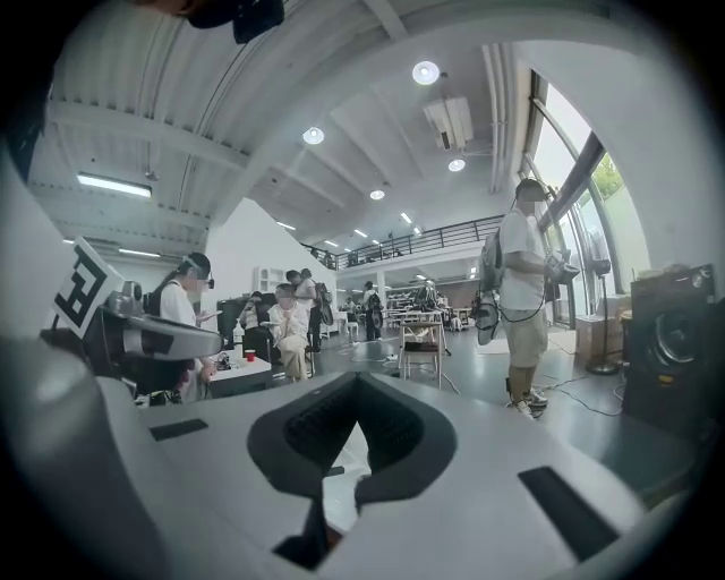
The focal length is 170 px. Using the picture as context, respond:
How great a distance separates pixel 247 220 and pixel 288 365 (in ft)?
12.761

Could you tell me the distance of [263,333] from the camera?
5.122ft

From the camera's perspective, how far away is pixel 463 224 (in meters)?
5.171

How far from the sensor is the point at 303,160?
4967 mm

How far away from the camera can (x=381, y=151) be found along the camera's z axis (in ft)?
15.587

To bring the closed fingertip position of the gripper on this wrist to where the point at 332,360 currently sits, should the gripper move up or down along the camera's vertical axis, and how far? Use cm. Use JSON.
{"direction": "down", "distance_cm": 116.1}

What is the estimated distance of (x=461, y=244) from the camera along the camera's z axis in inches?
202.19

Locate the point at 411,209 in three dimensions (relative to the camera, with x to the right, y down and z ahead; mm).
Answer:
(1989, -3195, 6413)

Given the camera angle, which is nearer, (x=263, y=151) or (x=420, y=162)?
(x=263, y=151)

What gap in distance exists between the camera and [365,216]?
7.552 m

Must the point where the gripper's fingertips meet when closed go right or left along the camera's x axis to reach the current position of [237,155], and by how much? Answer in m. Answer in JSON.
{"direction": "left", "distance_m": 1.372}

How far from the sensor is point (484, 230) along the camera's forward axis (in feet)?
15.678

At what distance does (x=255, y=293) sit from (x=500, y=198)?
282.97 inches

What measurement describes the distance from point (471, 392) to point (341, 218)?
835.1cm

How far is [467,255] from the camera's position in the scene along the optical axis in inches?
195.05

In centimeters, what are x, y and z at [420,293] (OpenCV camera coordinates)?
(83.6, 8.1, 238.0)

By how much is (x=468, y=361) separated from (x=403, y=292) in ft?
14.390

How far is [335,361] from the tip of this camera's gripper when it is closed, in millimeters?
2817

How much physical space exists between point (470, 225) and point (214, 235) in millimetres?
6904

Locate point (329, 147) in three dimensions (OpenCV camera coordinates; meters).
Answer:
(-1.075, -4.557, 4.605)

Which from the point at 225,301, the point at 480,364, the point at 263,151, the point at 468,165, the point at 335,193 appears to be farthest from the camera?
the point at 335,193

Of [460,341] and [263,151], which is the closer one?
[263,151]

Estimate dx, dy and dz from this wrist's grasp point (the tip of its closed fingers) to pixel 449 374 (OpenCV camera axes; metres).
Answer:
(1.024, 0.957, 1.660)

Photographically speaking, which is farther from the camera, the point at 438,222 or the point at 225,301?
the point at 438,222

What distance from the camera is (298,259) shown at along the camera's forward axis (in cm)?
485.2

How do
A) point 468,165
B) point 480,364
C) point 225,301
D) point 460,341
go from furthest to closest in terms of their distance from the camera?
1. point 468,165
2. point 460,341
3. point 225,301
4. point 480,364

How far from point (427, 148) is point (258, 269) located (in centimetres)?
592.5
